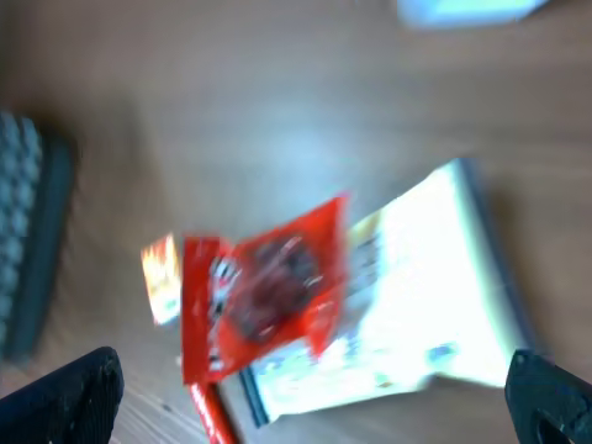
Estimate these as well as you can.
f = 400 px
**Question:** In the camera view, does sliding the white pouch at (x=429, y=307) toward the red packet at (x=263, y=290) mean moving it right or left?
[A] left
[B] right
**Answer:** A

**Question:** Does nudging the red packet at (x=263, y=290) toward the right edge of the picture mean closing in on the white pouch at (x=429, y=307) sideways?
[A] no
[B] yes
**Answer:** B

